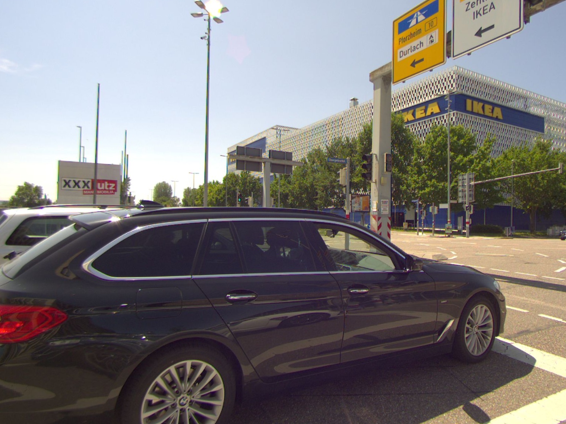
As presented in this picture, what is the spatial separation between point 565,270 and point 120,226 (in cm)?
1130

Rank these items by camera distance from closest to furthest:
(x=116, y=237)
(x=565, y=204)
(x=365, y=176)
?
(x=116, y=237) < (x=365, y=176) < (x=565, y=204)

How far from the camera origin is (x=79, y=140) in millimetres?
56715

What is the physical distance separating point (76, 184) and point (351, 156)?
2012 inches

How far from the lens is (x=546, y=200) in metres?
57.5

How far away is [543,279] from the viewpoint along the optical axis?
809 centimetres

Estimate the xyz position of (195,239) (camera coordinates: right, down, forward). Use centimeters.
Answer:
(-60, 18, 253)

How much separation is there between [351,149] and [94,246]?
73.7 metres

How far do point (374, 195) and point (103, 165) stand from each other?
30.1 metres

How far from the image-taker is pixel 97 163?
3388cm

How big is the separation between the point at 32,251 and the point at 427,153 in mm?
54887

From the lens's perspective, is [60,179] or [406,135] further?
[406,135]

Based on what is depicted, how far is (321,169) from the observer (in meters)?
76.7

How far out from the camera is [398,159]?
68.2 meters

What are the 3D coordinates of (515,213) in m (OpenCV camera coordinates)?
(49.37, 0.31, 76.59)

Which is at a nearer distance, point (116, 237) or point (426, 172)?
point (116, 237)

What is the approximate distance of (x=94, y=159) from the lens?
111ft

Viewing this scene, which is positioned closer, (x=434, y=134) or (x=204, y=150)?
(x=204, y=150)

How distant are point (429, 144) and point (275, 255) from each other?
54.7m

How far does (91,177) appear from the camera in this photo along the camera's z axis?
33669mm

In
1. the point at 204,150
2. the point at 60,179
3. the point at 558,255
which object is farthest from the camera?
the point at 60,179

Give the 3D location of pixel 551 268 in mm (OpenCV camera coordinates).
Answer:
(7297, 1492, 9797)

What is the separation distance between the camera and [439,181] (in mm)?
48957
